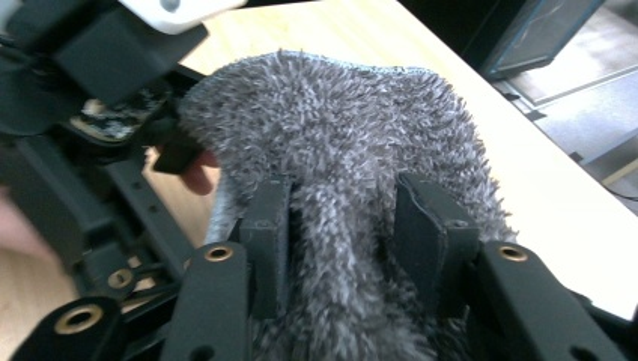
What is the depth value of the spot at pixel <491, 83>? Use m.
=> Approximately 1.52 m.
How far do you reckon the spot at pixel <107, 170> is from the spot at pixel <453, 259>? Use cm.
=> Approximately 11 cm.
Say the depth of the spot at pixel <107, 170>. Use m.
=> Approximately 0.11 m.
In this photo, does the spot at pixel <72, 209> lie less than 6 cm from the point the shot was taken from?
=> Nope.
